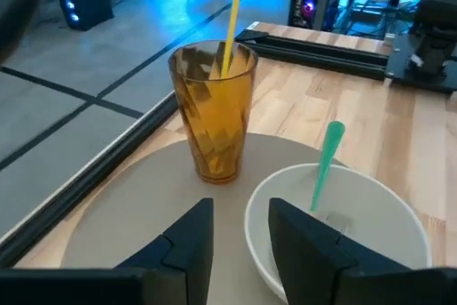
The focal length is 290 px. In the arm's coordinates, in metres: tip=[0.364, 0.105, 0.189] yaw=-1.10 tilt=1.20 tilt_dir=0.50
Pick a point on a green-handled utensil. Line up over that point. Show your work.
Green-handled utensil: at (326, 164)
Going straight down, the gripper lands: below the picture
Offset right in the picture ≈ 0.095 m
Offset up in the picture ≈ 0.153 m
Picture right, in the arm's axes = (cos(yaw), sin(yaw)) = (cos(-1.10), sin(-1.10)) = (0.454, -0.891)
Picture up, in the arm's axes = (-sin(yaw), cos(yaw)) = (0.891, 0.454)
Move = offset right · picture right + offset up · picture up = 0.095 · (0.454, -0.891) + 0.153 · (0.891, 0.454) = (0.179, -0.015) m
Goal = tip + move = (0.364, 0.105) + (0.179, -0.015) = (0.543, 0.090) m
Length of the move = √(0.179² + (-0.015)²) = 0.180 m
Lined up to begin with (within 0.02 m)? 0.180 ≥ 0.02, so no
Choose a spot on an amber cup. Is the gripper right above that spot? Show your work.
Amber cup: at (214, 106)
Going straight down, the gripper lands: below the picture
Offset right in the picture ≈ -0.018 m
Offset up in the picture ≈ 0.179 m
Picture right, in the arm's axes = (cos(yaw), sin(yaw)) = (cos(-1.10), sin(-1.10)) = (0.454, -0.891)
Picture up, in the arm's axes = (-sin(yaw), cos(yaw)) = (0.891, 0.454)
Move = offset right · picture right + offset up · picture up = -0.018 · (0.454, -0.891) + 0.179 · (0.891, 0.454) = (0.151, 0.097) m
Goal = tip + move = (0.364, 0.105) + (0.151, 0.097) = (0.515, 0.202) m
Length of the move = √(0.151² + 0.097²) = 0.179 m
Lined up (within 0.02 m)? 0.179 ≥ 0.02, so no
